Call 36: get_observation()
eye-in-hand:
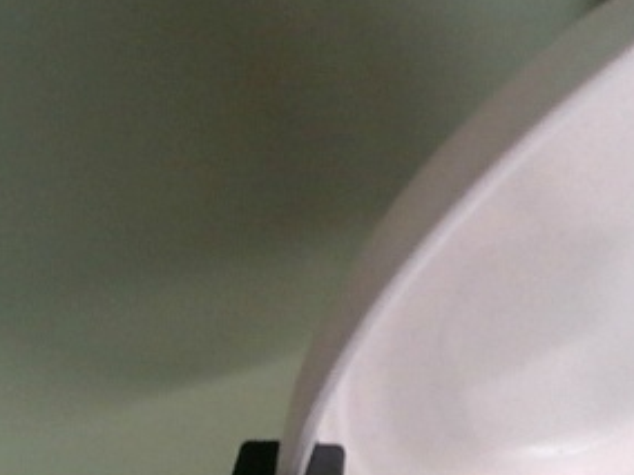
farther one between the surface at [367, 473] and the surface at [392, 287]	the surface at [367, 473]
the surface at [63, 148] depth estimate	283 mm
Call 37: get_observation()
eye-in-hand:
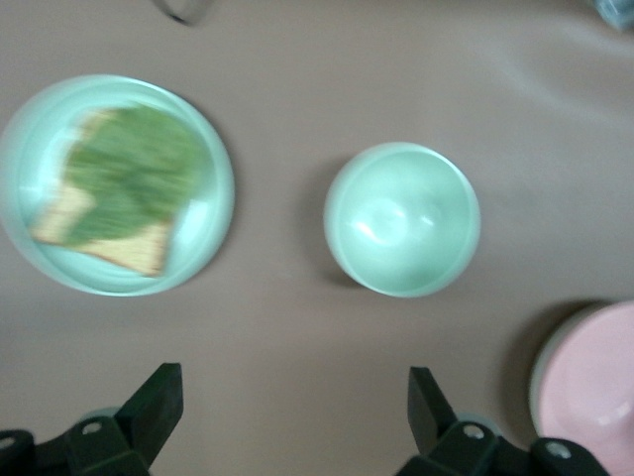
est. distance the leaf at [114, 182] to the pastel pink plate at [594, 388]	531 mm
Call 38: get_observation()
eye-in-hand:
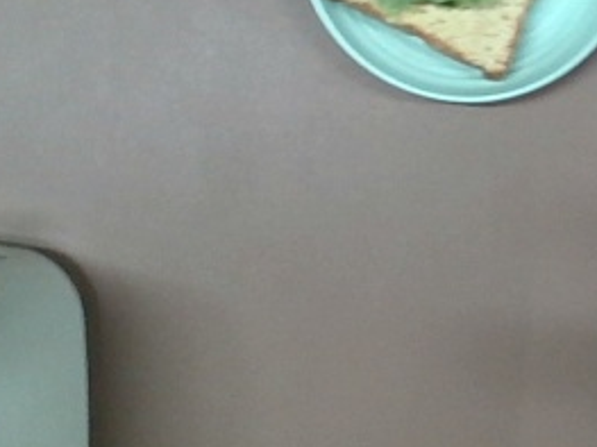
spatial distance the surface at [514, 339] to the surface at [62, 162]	307 mm
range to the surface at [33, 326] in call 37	380 mm
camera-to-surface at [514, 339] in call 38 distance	543 mm
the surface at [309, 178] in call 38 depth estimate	559 mm
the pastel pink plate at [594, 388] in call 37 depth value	410 mm
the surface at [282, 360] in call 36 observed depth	362 mm
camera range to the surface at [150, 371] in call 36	343 mm
